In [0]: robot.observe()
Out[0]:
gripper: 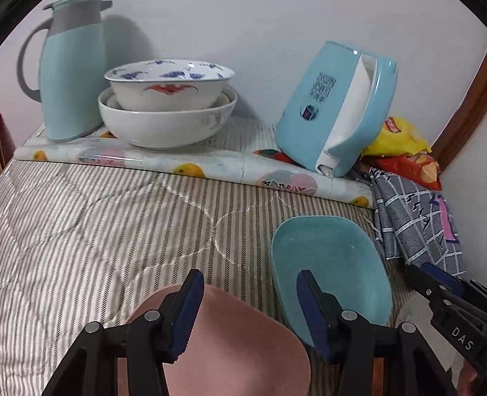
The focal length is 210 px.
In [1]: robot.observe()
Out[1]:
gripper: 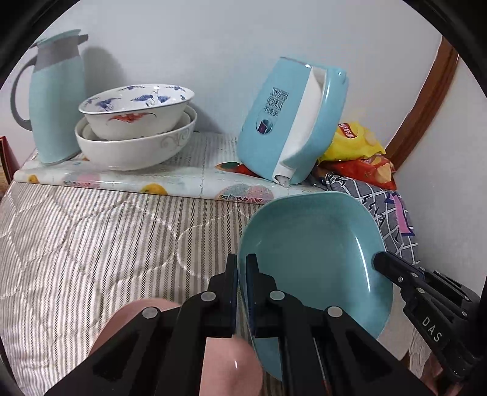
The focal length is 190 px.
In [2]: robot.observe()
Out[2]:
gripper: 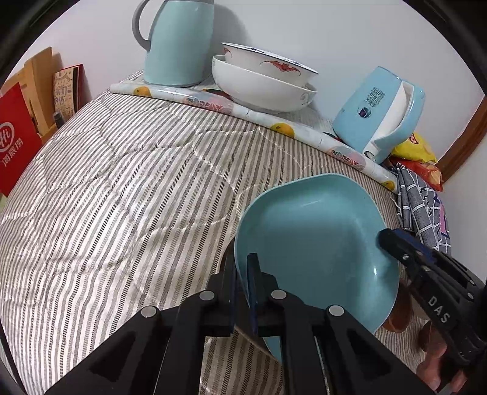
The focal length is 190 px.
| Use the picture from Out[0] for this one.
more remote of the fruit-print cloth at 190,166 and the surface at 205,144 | the surface at 205,144 |
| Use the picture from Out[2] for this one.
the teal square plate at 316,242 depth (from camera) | 0.15 meters |
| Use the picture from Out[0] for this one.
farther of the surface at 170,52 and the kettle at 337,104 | the surface at 170,52 |
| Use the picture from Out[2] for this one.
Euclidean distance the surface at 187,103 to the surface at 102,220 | 0.22 meters |
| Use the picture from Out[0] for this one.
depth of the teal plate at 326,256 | 0.22 meters |
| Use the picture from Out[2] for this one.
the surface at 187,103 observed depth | 0.25 meters |
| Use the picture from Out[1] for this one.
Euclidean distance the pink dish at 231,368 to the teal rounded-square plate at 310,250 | 0.13 meters |
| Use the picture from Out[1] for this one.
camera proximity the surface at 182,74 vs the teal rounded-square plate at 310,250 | the teal rounded-square plate at 310,250 |
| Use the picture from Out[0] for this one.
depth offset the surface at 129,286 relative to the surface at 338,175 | -0.15 meters |
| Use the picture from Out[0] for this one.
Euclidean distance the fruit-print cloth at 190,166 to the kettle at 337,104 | 0.20 meters |
